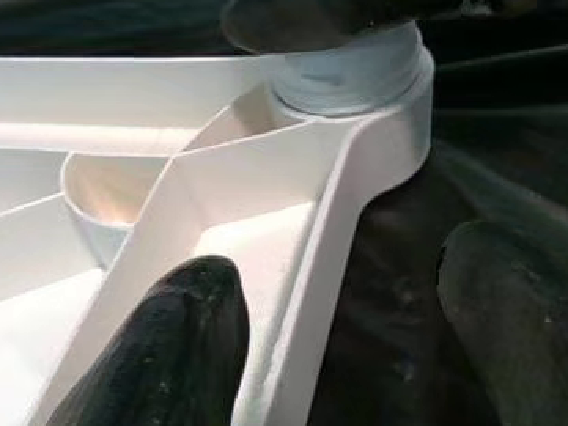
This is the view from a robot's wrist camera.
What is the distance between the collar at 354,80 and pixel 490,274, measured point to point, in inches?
Estimated: 3.5 in.

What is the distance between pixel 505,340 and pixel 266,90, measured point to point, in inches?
Estimated: 4.9 in.

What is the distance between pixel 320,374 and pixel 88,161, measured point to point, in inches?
Estimated: 3.7 in.

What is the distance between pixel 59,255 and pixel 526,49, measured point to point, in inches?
Estimated: 6.5 in.

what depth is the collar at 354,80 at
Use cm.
Its depth is about 16.3 cm.

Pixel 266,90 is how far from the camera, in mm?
Depth: 190 mm.

